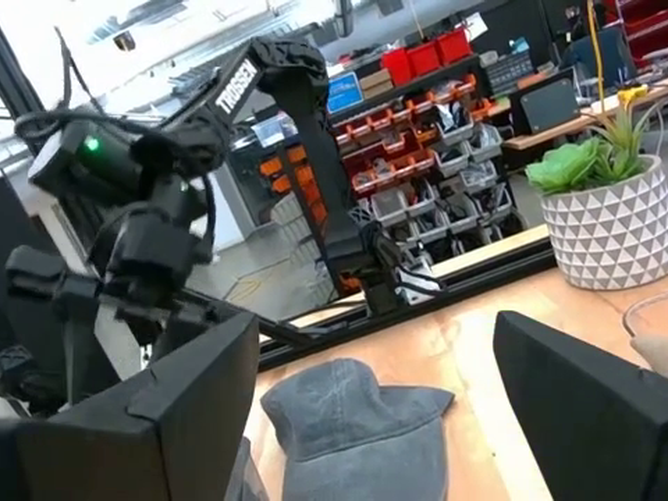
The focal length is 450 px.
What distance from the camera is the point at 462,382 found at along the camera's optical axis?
1.534ft

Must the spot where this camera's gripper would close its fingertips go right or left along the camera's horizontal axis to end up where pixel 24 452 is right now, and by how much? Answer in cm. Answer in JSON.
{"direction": "left", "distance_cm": 3.5}

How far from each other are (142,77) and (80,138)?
444.4 cm

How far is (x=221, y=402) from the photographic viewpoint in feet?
0.260

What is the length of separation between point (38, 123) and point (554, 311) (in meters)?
0.545

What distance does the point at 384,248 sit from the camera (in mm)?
642

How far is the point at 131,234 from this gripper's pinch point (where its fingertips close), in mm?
260

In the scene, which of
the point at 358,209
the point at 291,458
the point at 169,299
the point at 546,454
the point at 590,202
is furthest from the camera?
the point at 358,209

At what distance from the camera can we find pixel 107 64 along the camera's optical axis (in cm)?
406.8

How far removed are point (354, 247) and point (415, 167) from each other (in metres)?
1.619

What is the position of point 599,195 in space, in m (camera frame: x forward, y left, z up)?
(0.482, -0.287, 0.059)

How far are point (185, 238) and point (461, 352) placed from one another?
13.52 inches

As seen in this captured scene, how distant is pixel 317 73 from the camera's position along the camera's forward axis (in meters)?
0.602

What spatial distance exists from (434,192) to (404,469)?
1955 mm

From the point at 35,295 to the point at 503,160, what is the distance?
2186 millimetres

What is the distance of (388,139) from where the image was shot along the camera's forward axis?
2.203 metres

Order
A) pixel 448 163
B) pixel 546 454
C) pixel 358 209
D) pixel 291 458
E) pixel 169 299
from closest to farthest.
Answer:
pixel 546 454
pixel 169 299
pixel 291 458
pixel 358 209
pixel 448 163

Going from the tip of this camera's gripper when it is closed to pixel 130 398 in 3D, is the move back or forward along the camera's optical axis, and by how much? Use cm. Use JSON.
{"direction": "back", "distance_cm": 4.6}

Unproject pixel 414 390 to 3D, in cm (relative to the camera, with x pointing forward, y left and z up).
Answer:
(45.0, -8.1, -14.1)

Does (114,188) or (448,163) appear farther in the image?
(448,163)

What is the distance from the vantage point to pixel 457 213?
2228 mm

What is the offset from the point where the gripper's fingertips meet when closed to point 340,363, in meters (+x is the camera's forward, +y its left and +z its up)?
(0.376, 0.003, -0.104)

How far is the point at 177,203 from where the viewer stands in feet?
1.238

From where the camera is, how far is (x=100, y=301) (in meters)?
0.327

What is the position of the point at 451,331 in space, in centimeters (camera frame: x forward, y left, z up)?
(57.2, -15.0, -10.4)

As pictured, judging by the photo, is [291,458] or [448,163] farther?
[448,163]

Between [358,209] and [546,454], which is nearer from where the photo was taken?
[546,454]
